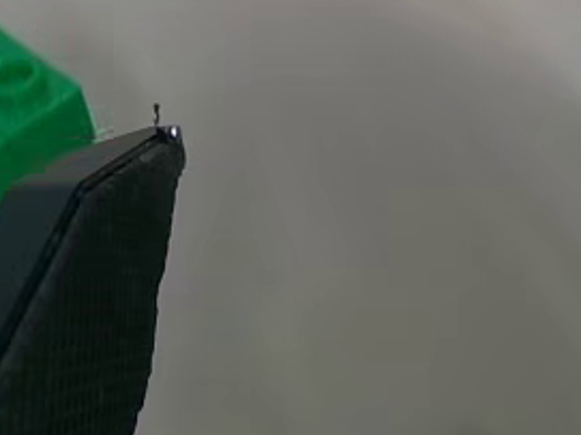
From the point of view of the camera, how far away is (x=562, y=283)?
6.44 inches

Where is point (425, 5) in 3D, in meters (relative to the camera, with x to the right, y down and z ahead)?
(0.036, -0.057, 0.222)

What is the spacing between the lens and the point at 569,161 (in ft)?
0.606

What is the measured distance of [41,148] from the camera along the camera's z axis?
15.6cm

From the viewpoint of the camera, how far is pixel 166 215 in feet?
0.325

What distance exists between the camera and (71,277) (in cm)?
7.2

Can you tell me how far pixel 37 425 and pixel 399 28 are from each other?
0.555ft

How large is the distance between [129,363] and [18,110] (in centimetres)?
8.1

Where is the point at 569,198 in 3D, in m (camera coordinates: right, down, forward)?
(0.060, -0.004, 0.177)

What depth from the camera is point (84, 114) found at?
158mm

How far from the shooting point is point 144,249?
3.57 inches

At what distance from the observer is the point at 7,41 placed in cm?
16.3

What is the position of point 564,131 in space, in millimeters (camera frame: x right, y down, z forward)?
(64, -20, 191)

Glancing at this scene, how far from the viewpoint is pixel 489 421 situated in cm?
15.0
